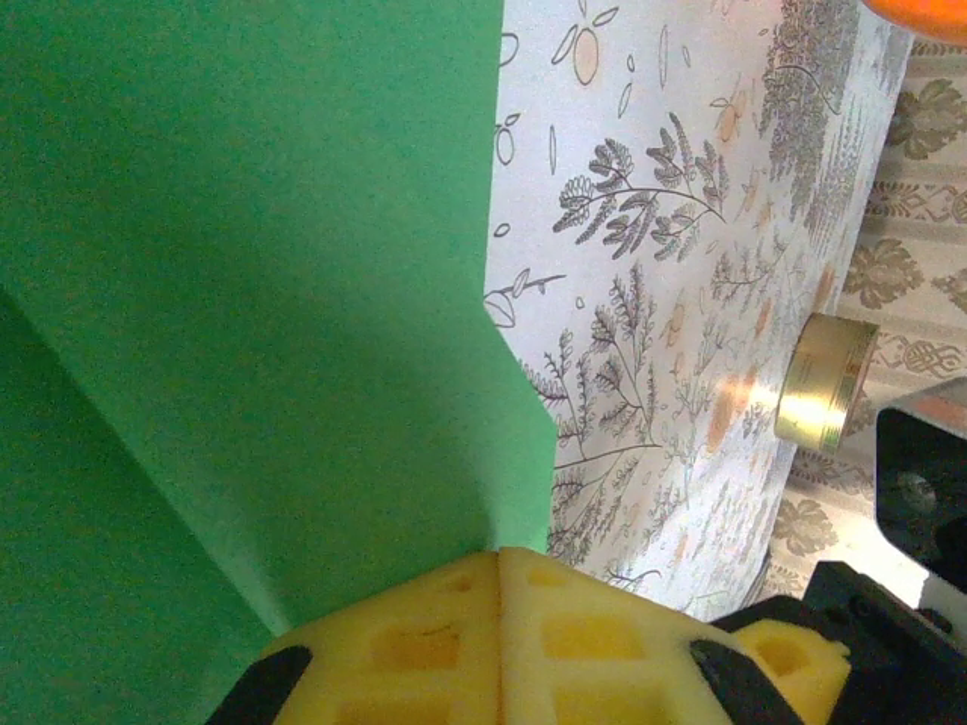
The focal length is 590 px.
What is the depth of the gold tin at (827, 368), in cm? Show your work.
Physical size ≈ 9.5 cm
Endpoints: (802, 447), (845, 317)
Apparent size = √((845 - 802)² + (447 - 317)²) = 137 px
Depth = focal length · physical size / apparent size = 590 · 9.5 / 137 = 40.9 cm
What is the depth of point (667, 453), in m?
0.22
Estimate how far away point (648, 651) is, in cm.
6.2
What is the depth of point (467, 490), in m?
0.09
